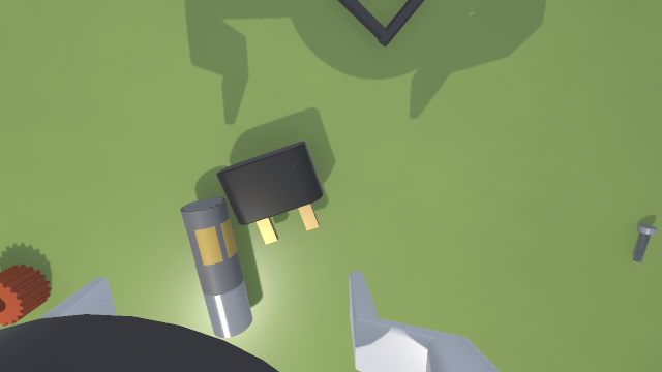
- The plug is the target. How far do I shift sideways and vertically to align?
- Right 0.6 cm, then up 2.1 cm
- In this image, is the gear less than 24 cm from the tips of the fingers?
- Yes
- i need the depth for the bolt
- Approx. 17.1 cm
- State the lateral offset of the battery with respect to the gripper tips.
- Left 2.2 cm
